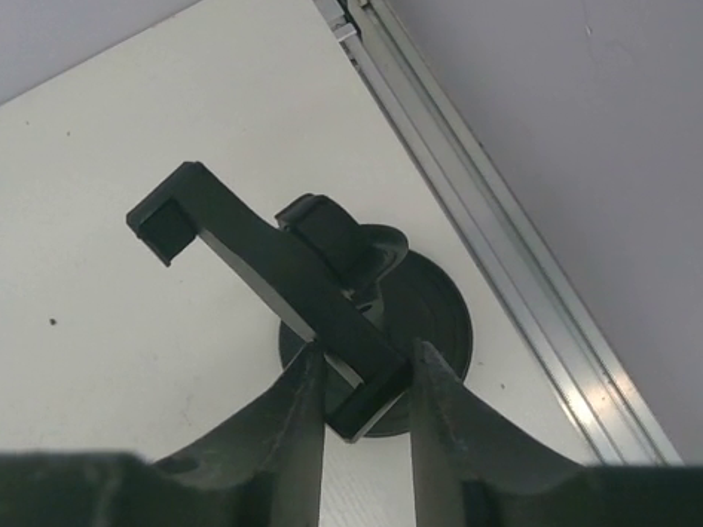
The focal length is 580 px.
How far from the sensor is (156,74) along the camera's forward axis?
0.407 meters

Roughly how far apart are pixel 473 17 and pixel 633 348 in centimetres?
20.9

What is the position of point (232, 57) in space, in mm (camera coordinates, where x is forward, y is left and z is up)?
(404, 81, 141)

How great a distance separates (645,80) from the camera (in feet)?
0.699

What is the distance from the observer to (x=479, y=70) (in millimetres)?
347

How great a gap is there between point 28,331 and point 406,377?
1.043 ft

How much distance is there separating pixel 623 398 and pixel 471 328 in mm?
103

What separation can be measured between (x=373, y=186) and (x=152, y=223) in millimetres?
234

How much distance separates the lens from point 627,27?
0.681ft

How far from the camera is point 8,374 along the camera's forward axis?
14.27 inches

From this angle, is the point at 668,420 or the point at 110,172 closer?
the point at 668,420

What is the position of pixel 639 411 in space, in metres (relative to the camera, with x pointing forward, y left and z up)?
(0.333, -0.171, -0.088)

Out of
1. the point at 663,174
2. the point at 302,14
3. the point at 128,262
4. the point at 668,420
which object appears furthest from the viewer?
the point at 302,14

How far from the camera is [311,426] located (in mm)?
105

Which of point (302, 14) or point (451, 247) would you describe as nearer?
point (451, 247)

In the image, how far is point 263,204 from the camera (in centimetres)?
37.3

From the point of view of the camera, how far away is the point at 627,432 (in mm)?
327

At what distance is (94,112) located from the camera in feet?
1.327

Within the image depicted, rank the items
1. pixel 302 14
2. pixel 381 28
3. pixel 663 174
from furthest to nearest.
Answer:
1. pixel 381 28
2. pixel 302 14
3. pixel 663 174

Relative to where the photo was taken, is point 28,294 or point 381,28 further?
point 381,28

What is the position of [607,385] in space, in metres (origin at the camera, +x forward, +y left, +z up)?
(0.338, -0.153, -0.073)

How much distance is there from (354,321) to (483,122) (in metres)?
0.278

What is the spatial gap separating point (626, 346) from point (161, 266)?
290mm
